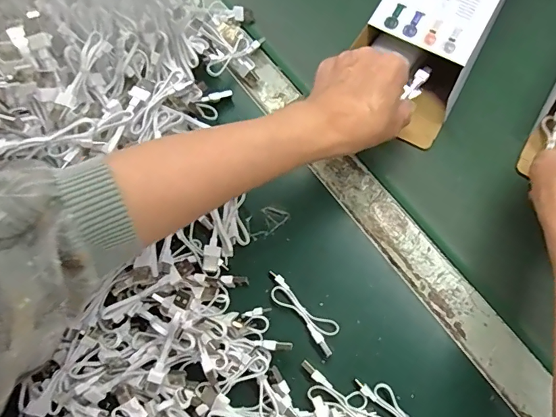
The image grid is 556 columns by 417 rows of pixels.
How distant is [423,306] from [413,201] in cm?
9.6

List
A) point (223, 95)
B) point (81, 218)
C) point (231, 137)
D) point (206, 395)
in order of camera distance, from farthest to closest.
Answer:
point (223, 95) → point (206, 395) → point (231, 137) → point (81, 218)

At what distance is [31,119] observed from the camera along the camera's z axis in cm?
32.3

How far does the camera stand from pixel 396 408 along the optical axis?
0.321m

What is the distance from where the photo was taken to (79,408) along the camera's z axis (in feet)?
1.067

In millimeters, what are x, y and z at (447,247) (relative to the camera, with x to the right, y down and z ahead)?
(153, 35, 374)

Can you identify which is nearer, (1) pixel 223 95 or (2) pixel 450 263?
(2) pixel 450 263

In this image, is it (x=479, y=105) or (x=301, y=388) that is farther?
(x=479, y=105)

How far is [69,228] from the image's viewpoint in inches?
9.41

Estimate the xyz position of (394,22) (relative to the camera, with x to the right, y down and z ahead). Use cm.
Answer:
(10.9, -17.1, 39.0)

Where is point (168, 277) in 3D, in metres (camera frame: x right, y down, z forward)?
(-0.087, 0.056, 0.352)

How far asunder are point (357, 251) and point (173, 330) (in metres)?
0.164

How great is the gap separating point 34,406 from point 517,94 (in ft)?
1.633

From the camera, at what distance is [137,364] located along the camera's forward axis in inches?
13.07

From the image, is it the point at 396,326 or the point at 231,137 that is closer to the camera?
the point at 231,137

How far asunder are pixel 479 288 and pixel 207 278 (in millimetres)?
230

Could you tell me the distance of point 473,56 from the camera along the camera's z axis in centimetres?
37.6

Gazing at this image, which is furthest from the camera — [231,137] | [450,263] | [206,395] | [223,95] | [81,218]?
[223,95]

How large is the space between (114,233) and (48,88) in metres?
0.144

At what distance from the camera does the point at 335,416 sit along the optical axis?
0.314 meters

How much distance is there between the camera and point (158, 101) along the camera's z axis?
35.1 centimetres

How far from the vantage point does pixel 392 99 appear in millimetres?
314

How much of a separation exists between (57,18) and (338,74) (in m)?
0.219
